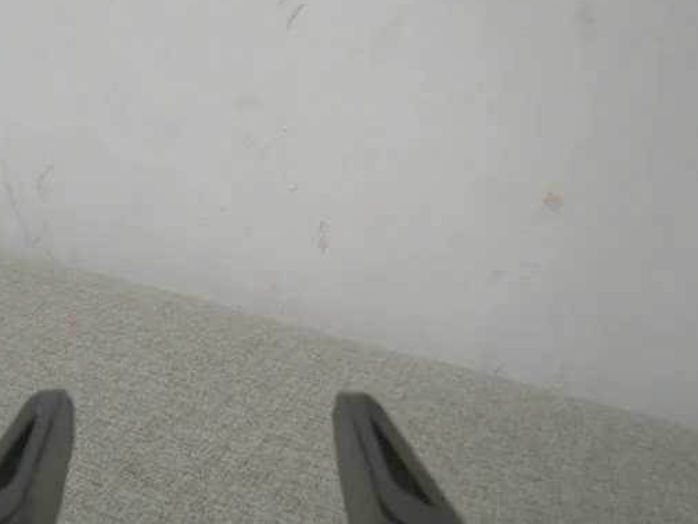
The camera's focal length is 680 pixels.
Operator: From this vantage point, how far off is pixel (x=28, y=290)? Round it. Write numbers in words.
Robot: thirty-two centimetres
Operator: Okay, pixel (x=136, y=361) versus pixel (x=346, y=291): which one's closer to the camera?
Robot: pixel (x=136, y=361)
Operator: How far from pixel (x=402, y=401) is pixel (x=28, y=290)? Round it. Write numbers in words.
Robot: nineteen centimetres
